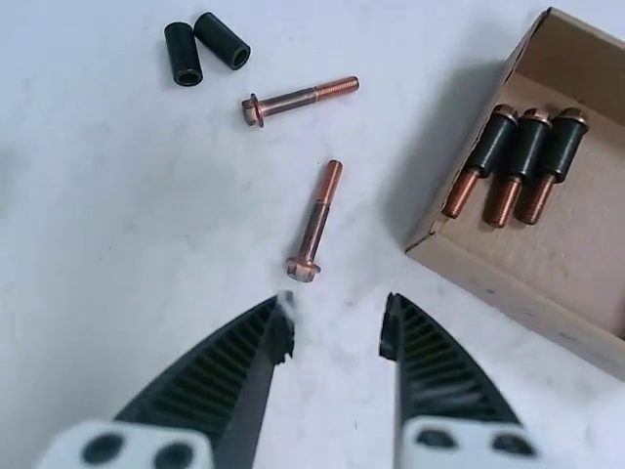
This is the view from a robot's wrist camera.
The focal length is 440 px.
1. Along the viewing direction, how far away is the spot at pixel (176, 121) in cm?
26.5 cm
2. The spot at pixel (176, 121) is how far from the spot at pixel (609, 128) in cm?
25.4 cm
3. So how far away from us is the spot at pixel (67, 239) in this picture in cm?
25.4 cm
4. From the camera, how far is the spot at pixel (609, 128) in cm?
25.6 cm
5. please estimate depth for the spot at pixel (355, 454)
Report lengths in cm.
23.3 cm
6. Could you tell me how far apart the spot at pixel (37, 168) and the spot at pixel (141, 198) really are in cm?
6.5 cm
7. Quick one: depth of the spot at pixel (37, 168) in cm?
26.2 cm
